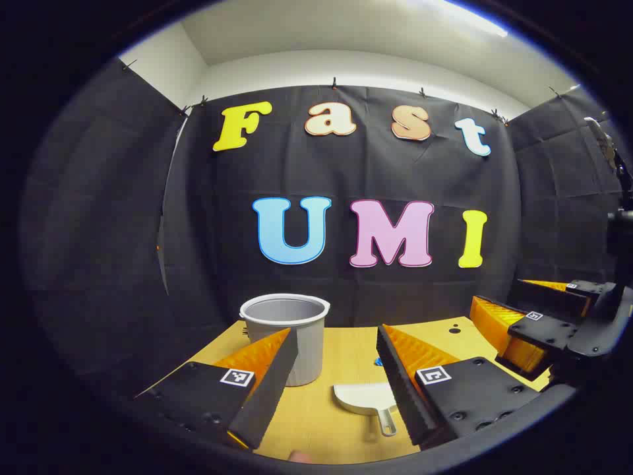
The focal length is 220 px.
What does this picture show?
A wide-angle view past a gripper's black and orange fingers shows a table holding a grey bin and a white scoop, with large colourful letters on a black backdrop behind it.

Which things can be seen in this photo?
There are gripper fingers, a grey bin, a white dustpan-like scoop, a table, black curtains and colourful letters.

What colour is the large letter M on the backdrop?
The letter M is pink.

Need the closer of the spot at column 171, row 285 and the wooden tabletop located at column 346, row 349 to the camera. Reply in plain English.
Looking at the spot at column 171, row 285 and the wooden tabletop located at column 346, row 349, what sits nearer the lens is the wooden tabletop located at column 346, row 349.

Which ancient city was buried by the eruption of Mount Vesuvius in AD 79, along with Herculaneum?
Pompeii was buried by that eruption.

Along the viewing direction, how far away is the spot at column 260, row 308? Reply in plain English.
The spot at column 260, row 308 sits 54.8 centimetres from the camera.

How far does the camera sit from the spot at column 476, row 272? Reply in plain English.
The spot at column 476, row 272 has a depth from the camera of 76.4 centimetres.

